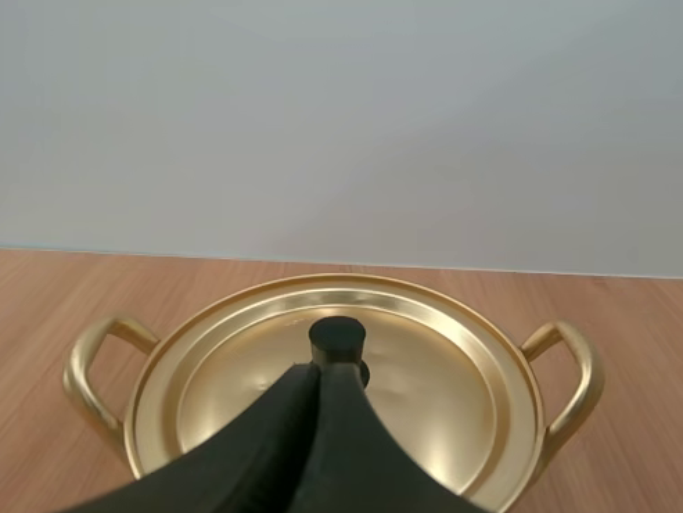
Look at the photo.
Is the pot @ (588, 387) nearer to the camera than pixel (348, 167), or the other way round? Answer in a sentence.
=> Of pixel (348, 167) and the pot @ (588, 387), the lower depth value goes to the pot @ (588, 387).
How much is the distance from pixel (50, 225) to pixel (435, 7)? Give it in centimeters. Answer in a sentence.
=> The real-world distance between pixel (50, 225) and pixel (435, 7) is approximately 35 centimetres.
When you look at this photo, can you tell me which of the two, pixel (240, 222) or pixel (178, 53), is positioned farther away from the camera that took it? Answer in a sentence.
=> Out of pixel (240, 222) and pixel (178, 53), the one further from the camera is pixel (240, 222).
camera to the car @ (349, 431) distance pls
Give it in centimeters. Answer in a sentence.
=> I can't find the car in this picture.
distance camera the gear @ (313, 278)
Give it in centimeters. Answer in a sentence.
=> The camera can't see the gear from here.
